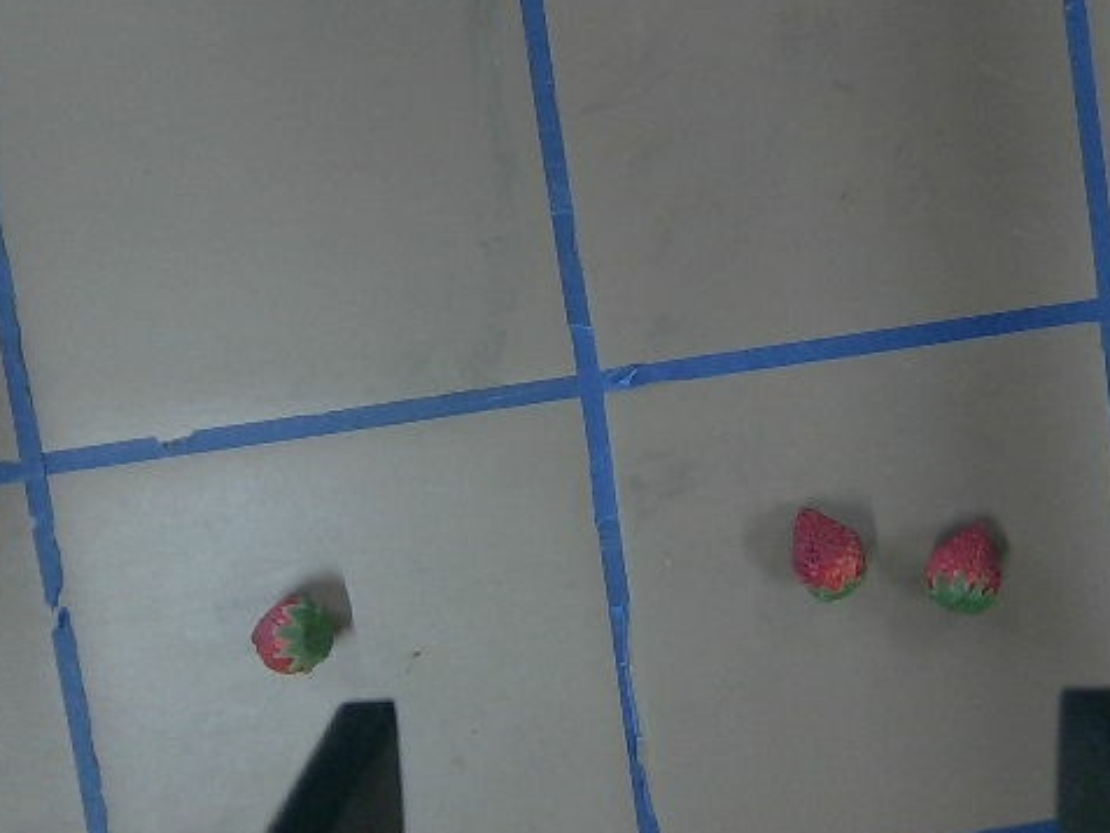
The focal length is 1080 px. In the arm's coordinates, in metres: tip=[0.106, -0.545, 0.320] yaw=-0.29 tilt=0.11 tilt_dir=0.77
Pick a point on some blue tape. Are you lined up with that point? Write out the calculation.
Blue tape: pixel (560, 169)
Spot straight below the gripper: (637, 455)
Error right in the image ≈ -0.030 m
Error up in the image ≈ 0.127 m
Image right, in the arm's axes = (cos(yaw), sin(yaw)) = (cos(-0.29), sin(-0.29)) = (0.958, -0.286)
Image up, in the arm's axes = (-sin(yaw), cos(yaw)) = (0.286, 0.958)
Move = error right · image right + error up · image up = -0.030 · (0.958, -0.286) + 0.127 · (0.286, 0.958) = (0.008, 0.130) m
Goal = tip + move = (0.106, -0.545) + (0.008, 0.130) = (0.114, -0.415) m
Length of the move = √(0.008² + 0.130²) = 0.130 m
Lined up (within 0.02 m)? 0.130 ≥ 0.02, so no
